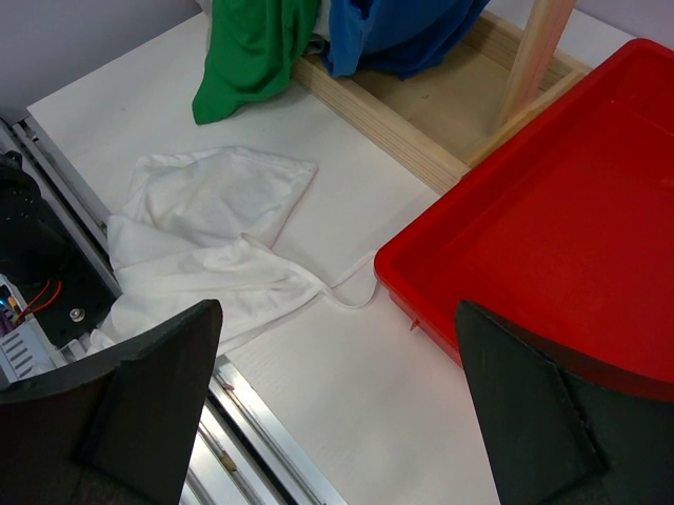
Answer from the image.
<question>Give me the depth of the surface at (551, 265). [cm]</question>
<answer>Approx. 42.3 centimeters</answer>
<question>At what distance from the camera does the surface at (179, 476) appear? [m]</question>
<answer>Approx. 0.112 meters</answer>
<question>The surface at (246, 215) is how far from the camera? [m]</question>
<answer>Approx. 0.472 meters</answer>
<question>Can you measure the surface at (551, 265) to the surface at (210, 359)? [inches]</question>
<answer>Approx. 15.2 inches</answer>
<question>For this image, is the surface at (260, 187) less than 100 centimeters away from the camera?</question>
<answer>Yes</answer>
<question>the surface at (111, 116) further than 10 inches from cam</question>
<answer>Yes</answer>
